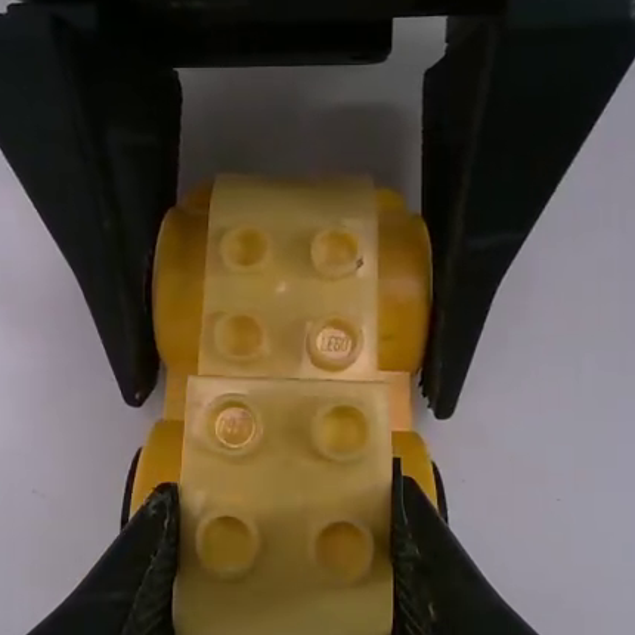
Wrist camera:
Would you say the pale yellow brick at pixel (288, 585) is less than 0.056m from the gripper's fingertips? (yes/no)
Yes.
